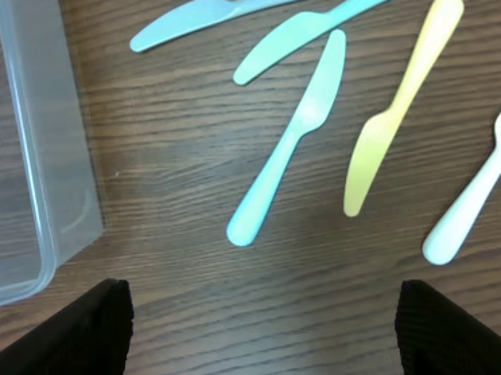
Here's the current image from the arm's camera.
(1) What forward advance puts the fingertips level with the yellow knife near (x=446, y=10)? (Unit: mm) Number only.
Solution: 248
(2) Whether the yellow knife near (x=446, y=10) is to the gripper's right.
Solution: Yes.
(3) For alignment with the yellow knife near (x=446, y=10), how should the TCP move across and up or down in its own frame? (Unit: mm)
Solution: right 133, up 30
